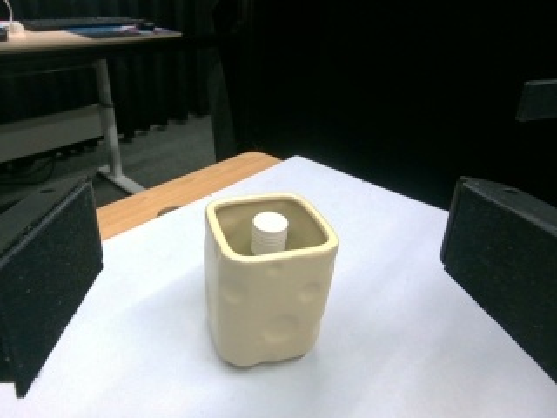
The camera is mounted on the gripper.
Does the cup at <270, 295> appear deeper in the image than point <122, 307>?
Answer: No
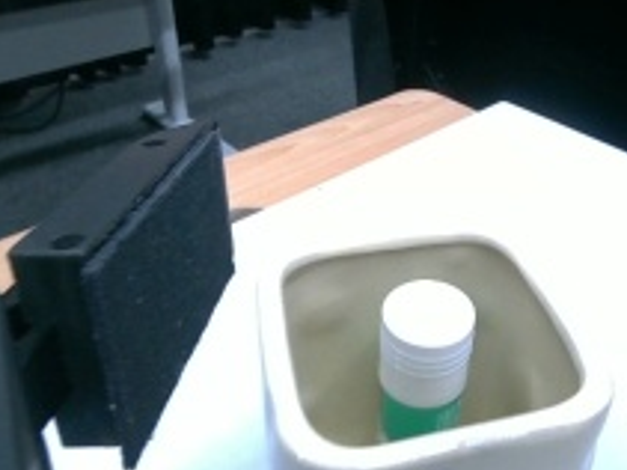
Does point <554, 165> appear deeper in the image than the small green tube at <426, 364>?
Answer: Yes
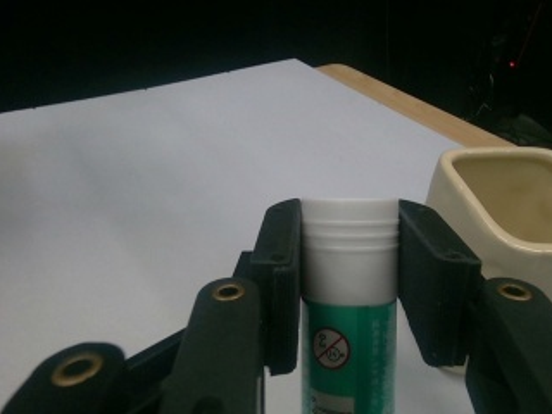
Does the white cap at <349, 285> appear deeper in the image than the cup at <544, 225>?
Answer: No
